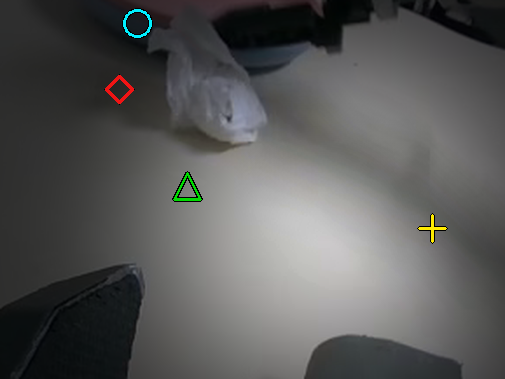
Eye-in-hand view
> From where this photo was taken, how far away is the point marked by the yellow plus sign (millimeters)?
385 millimetres.
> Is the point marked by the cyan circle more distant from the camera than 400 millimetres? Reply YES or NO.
YES.
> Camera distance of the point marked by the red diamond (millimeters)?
437 millimetres.
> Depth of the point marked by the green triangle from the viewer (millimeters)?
367 millimetres.
